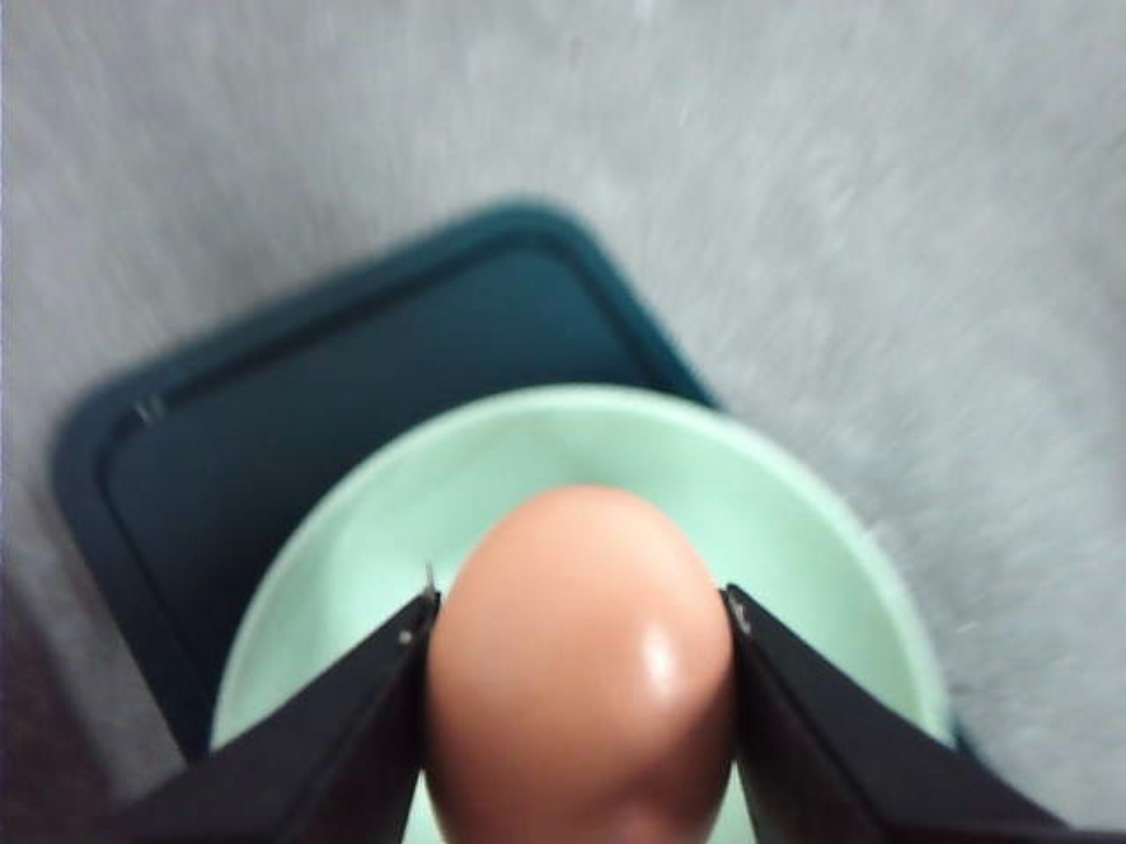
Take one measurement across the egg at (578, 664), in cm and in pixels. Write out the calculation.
Physical size ≈ 3.9 cm
Edge pixels: (428, 664), (731, 664)
Size in pixels = 731 - 428 = 303 px
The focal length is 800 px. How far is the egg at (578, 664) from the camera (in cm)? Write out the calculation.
Distance from the camera = focal length * physical size / size in pixels = 800 * 3.9 / 303 = 10.3 cm
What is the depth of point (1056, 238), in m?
0.290
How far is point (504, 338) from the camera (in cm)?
23.8
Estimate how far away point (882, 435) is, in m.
0.252
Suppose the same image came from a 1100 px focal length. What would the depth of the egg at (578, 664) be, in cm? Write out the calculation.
Distance from the camera = focal length * physical size / size in pixels = 1100 * 3.9 / 303 = 14.2 cm
